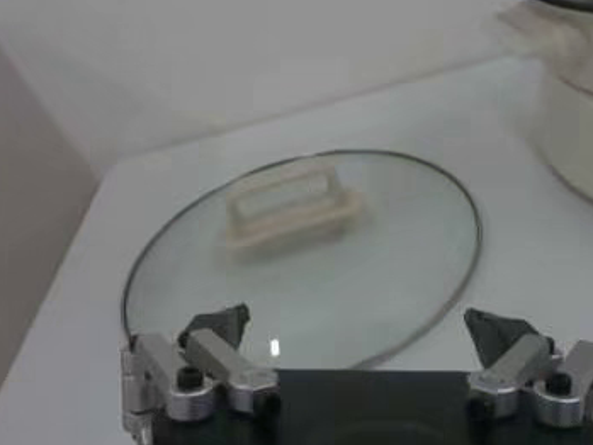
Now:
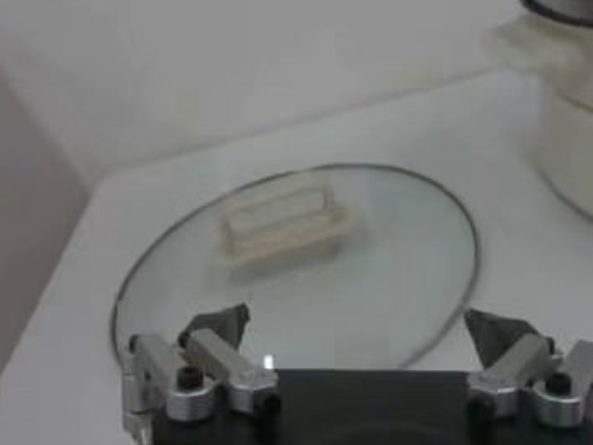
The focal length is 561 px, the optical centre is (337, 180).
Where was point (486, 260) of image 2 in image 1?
[488, 242]
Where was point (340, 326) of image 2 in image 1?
[345, 306]
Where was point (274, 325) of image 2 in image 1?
[276, 307]
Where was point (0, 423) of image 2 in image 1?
[17, 401]
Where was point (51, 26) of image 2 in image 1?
[58, 15]
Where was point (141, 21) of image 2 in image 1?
[147, 9]
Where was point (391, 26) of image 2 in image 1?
[394, 12]
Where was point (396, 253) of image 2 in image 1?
[400, 236]
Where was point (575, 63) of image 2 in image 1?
[575, 47]
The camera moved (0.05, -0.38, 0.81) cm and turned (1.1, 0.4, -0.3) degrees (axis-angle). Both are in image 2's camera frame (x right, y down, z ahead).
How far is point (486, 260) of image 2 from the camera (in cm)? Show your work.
Match in image 1: (488, 242)
Lens distortion: small
Without the rotation = (488, 242) rotated by (-1.1, -0.4, 0.3) degrees = (484, 254)
Parallax in y = 254 − 260 = -6 px, too small to triangulate
Depth by eye ≈ 38.9 cm
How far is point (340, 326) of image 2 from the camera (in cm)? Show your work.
Match in image 1: (345, 306)
Lens distortion: small
Without the rotation = (345, 306) rotated by (-1.1, -0.4, 0.3) degrees = (340, 317)
Parallax in y = 317 − 326 = -9 px, too small to triangulate
Depth by eye ≈ 36.7 cm
